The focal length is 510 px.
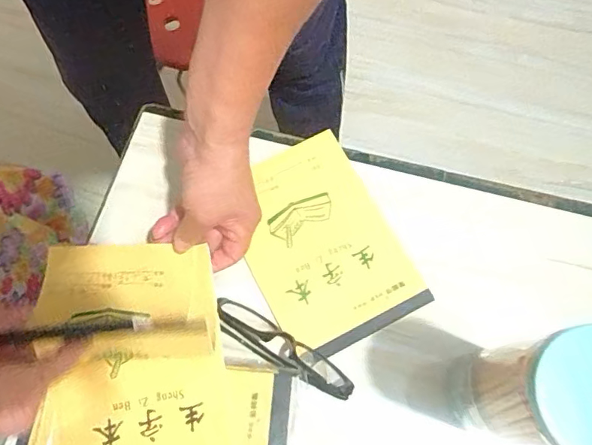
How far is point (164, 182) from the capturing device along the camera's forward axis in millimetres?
484

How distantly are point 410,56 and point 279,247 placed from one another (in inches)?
37.98

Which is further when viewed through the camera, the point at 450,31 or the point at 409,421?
the point at 450,31

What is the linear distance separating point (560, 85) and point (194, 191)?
1.10m

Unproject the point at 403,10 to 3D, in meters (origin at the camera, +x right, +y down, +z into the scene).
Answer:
(0.280, -0.550, 1.320)

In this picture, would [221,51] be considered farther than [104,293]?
No

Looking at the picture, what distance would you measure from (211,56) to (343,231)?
0.663ft

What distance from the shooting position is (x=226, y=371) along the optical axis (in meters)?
0.40

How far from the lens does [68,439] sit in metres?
0.38

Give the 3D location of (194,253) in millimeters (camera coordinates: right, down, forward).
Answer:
(-86, 26, 428)

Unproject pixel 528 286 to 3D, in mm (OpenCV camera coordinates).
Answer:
(240, 66, 526)

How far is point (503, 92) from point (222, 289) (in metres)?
1.01

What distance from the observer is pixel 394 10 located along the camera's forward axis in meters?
1.32

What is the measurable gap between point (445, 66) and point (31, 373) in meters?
1.20

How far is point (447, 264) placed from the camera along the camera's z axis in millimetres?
589

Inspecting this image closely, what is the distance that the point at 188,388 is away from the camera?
394 mm

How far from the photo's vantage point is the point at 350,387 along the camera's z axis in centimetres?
41.2

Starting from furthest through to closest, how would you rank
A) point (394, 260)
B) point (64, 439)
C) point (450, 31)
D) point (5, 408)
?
point (450, 31) > point (394, 260) > point (64, 439) > point (5, 408)

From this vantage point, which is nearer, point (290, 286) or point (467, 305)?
point (290, 286)

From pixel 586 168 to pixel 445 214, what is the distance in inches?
26.99

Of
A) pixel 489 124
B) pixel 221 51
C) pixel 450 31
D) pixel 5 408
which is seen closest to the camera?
pixel 5 408

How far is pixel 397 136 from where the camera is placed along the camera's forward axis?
1171mm

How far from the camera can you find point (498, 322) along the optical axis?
1.817ft
